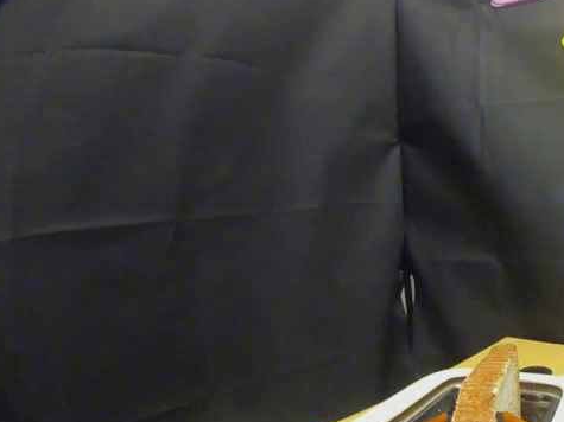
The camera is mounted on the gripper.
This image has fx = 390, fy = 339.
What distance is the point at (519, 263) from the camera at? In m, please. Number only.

0.701

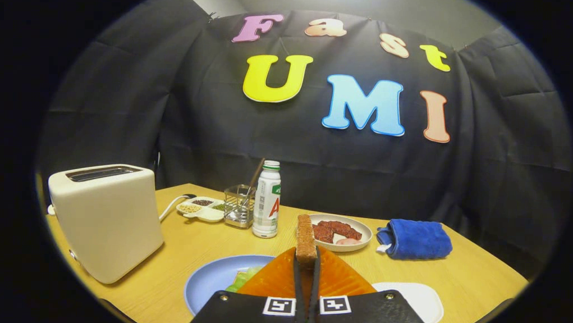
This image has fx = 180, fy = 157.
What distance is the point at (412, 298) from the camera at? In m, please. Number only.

0.157

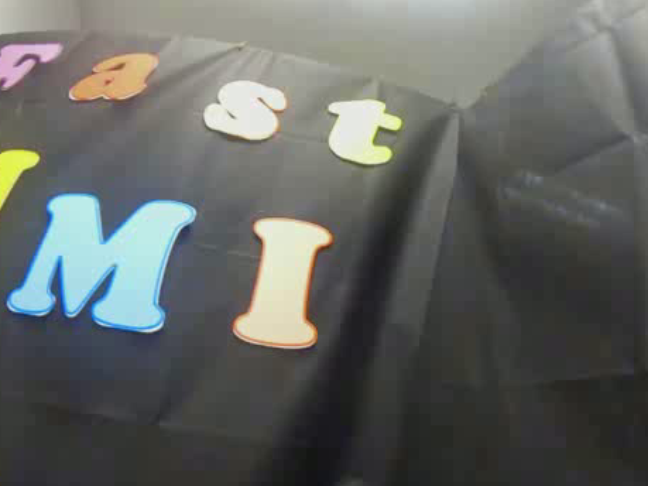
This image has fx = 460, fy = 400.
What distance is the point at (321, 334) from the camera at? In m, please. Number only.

0.961

